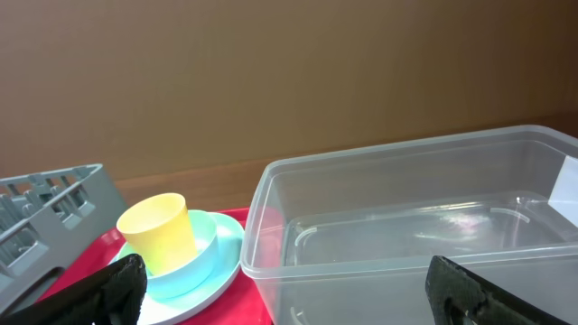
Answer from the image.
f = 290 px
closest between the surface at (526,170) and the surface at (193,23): The surface at (526,170).
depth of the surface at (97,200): 47 centimeters.
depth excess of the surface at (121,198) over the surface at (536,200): 18 centimeters.
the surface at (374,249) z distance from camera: 34 centimeters.
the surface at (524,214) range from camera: 34 centimeters.
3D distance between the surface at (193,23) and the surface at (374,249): 49 centimeters.
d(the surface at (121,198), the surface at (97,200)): 5 centimeters.
